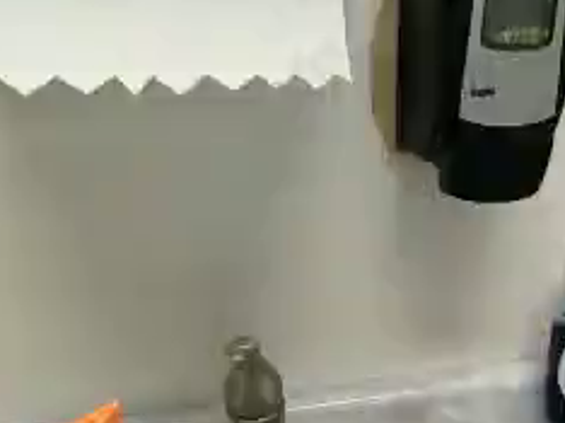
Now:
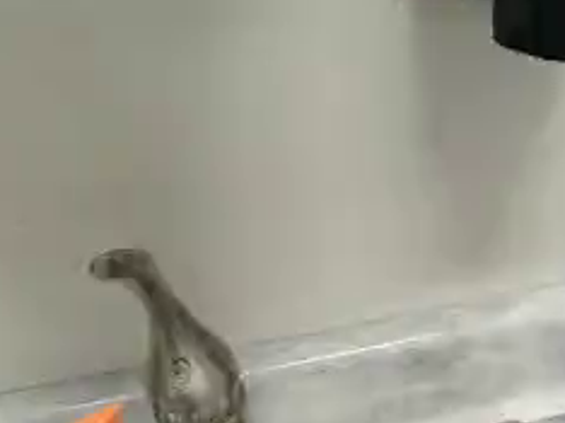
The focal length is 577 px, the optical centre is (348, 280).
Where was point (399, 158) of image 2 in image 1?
[388, 262]
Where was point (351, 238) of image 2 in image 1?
[355, 315]
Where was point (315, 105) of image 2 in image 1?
[336, 226]
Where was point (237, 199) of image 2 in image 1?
[282, 283]
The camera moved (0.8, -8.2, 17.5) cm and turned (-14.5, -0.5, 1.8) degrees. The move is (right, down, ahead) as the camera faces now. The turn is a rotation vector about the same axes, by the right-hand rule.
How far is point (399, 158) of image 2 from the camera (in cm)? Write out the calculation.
Same point in image 1: (388, 262)
Lens distortion: small
With the camera's turn undone = (388, 262) rotated by (14.5, 0.5, -1.8) degrees = (392, 110)
Shift in y = 110 - 158 = -48 px
Pixels from centre = 110 - 280 = -170 px
Depth = (focal length · move down - pixels from centre · move ahead) / shift = (577 · (-8.2) - (-170) · 17.5) / (-48) = (-4731.4 - (-2975)) / (-48) = -1756.4 / (-48) = 36.6 cm
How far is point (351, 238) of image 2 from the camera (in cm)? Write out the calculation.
Same point in image 1: (355, 315)
Lens distortion: small
With the camera's turn undone = (355, 315) rotated by (14.5, 0.5, -1.8) degrees = (359, 167)
Shift in y = 167 - 238 = -71 px
Pixels from centre = 167 - 280 = -113 px
Depth = (focal length · move down - pixels from centre · move ahead) / shift = (577 · (-8.2) - (-113) · 17.5) / (-71) = (-4731.4 - (-1977.5)) / (-71) = -2753.9 / (-71) = 38.8 cm
